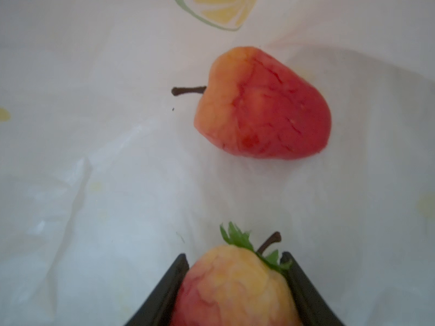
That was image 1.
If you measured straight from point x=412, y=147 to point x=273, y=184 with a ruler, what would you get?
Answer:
~3.1 inches
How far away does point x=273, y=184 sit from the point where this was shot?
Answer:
~4.6 inches
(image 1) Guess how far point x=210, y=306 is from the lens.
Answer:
~2.6 inches
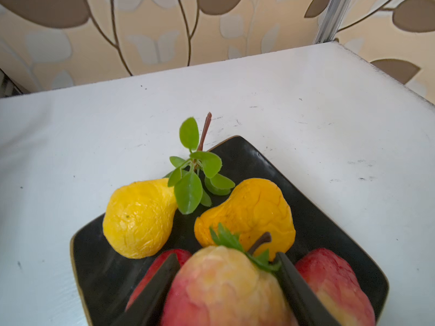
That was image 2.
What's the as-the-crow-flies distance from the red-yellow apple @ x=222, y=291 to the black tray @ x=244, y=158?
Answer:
~6.5 inches
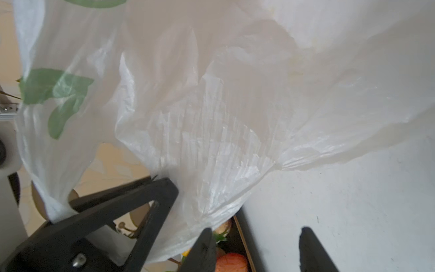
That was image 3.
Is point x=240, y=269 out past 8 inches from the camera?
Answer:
Yes
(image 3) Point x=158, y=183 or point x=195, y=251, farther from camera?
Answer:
Point x=158, y=183
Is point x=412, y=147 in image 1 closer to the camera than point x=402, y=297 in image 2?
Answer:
Yes
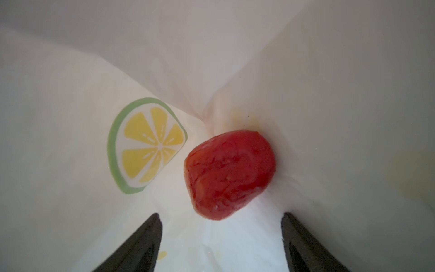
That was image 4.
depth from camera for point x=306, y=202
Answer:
~3.4 inches
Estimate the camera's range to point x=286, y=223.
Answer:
~3.4 inches
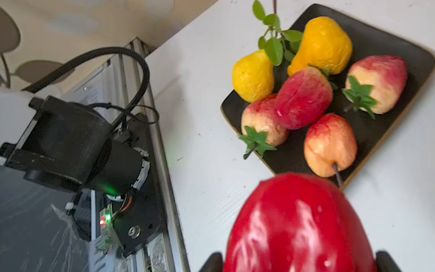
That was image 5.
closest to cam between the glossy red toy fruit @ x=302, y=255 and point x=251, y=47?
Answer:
The glossy red toy fruit @ x=302, y=255
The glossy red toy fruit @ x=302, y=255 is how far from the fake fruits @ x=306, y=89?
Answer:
~9.2 inches
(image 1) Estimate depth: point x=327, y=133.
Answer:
~3.9 inches
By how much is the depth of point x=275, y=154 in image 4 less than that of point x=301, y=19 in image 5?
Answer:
11.4 inches
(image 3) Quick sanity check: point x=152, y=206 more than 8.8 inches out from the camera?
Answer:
No
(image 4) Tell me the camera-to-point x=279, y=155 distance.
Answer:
~3.7 inches
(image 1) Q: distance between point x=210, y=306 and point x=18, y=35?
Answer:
~15.2 inches
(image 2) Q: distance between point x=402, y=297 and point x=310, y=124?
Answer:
~8.4 inches
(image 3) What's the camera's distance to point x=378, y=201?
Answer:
~6.3 inches
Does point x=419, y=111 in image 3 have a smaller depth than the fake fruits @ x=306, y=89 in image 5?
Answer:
Yes
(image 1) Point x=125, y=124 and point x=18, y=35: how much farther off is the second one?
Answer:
~3.8 inches
